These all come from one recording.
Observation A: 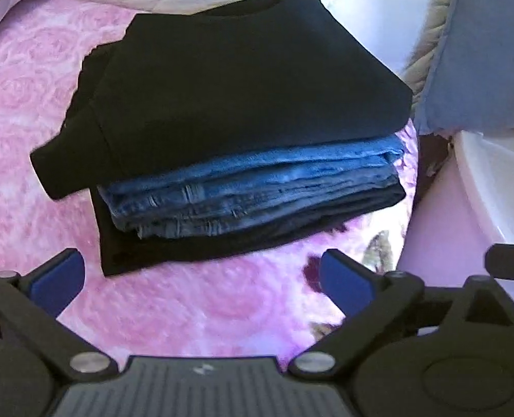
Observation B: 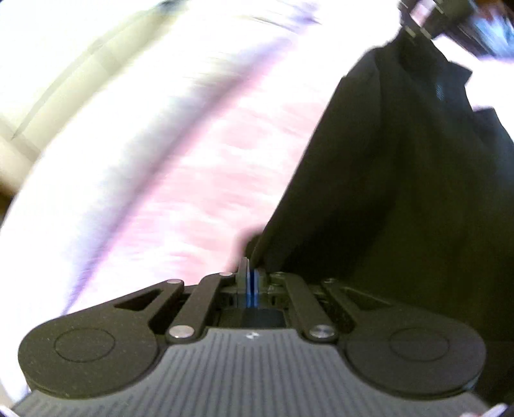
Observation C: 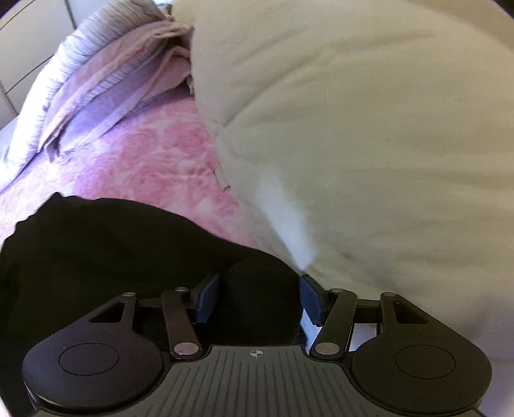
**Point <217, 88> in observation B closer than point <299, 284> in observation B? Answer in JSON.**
{"value": false}

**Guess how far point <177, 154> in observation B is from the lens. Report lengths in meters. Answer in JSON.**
{"value_m": 0.482}

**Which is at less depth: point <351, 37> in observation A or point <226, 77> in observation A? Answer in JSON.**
{"value": "point <226, 77> in observation A"}

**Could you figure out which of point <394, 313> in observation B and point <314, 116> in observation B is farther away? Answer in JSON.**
{"value": "point <314, 116> in observation B"}

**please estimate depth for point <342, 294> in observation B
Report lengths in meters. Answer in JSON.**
{"value_m": 0.087}

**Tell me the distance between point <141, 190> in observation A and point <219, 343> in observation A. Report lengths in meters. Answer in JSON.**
{"value_m": 0.163}

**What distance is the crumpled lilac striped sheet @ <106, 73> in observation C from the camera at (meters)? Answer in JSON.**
{"value_m": 0.358}

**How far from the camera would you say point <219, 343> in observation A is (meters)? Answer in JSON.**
{"value_m": 0.351}

